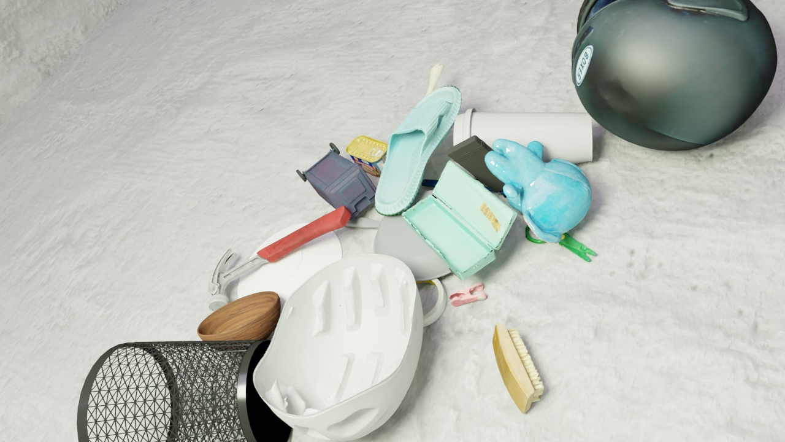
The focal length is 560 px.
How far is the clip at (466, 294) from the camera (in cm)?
88.7
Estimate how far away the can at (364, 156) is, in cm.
114.6
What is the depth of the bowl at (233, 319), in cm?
97.7
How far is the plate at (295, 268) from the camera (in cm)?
107.6
